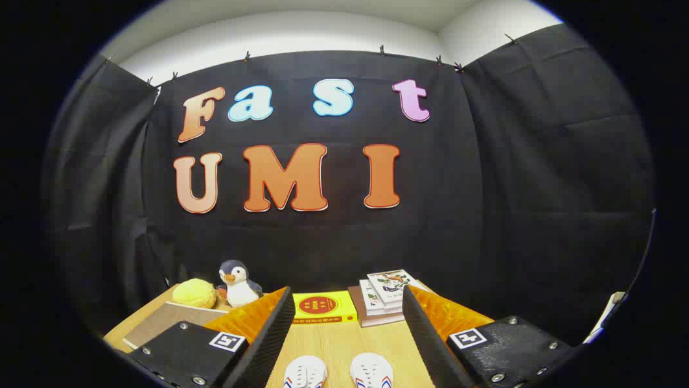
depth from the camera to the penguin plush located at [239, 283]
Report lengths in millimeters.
Looks like 608 mm.
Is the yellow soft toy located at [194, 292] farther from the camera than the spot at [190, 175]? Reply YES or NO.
NO.
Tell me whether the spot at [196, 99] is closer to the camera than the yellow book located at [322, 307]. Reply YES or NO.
NO.
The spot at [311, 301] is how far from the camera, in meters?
Roughly 0.652 m from the viewpoint.
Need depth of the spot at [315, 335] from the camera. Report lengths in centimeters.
49.0 cm from the camera.
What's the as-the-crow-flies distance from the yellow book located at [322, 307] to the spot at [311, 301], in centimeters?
It's about 6.1 cm.
